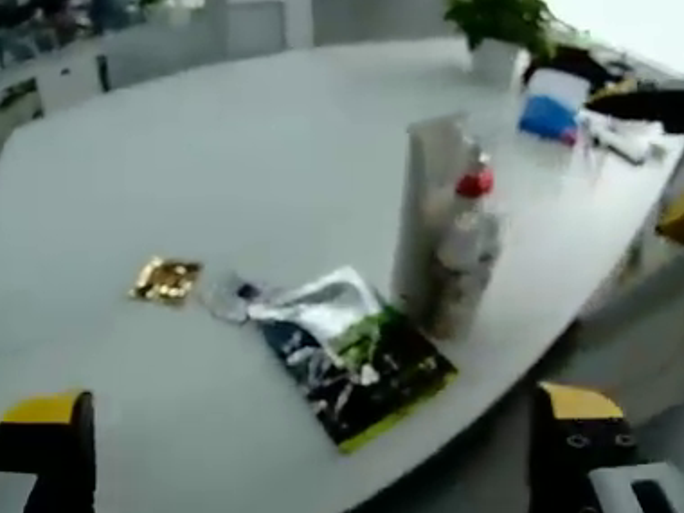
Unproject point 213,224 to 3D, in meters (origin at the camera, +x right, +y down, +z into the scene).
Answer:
(-0.155, -0.038, 0.443)

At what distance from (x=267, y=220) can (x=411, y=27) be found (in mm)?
2733

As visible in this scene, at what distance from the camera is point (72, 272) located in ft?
1.204

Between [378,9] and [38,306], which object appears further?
[378,9]

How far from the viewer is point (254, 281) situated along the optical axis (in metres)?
0.374

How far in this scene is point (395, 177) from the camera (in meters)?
0.531

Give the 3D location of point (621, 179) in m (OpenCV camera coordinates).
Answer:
(0.539, -0.133, 0.573)

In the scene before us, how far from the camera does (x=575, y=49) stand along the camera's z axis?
94.0 centimetres

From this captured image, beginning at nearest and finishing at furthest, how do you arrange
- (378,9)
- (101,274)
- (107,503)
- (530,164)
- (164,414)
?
(107,503) < (164,414) < (101,274) < (530,164) < (378,9)

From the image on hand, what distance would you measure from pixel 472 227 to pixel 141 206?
42.6 centimetres

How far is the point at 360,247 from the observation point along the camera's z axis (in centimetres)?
41.7

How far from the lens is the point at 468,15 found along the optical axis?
87.8 centimetres

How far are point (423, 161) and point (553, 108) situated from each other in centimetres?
59.4

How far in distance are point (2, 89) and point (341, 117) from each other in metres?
2.293

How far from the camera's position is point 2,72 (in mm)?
1833

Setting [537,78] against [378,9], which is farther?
[378,9]

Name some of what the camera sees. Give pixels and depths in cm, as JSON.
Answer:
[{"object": "white worktop", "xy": [227, 184], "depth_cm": 51.2}, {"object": "potted plant", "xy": [501, 13], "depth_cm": 80.9}, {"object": "small gold sachet", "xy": [164, 278], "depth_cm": 37.2}, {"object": "tube", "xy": [429, 211], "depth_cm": 26.1}, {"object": "red-topped bottle", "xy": [468, 247], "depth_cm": 26.4}]

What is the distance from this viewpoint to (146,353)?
30.2 cm
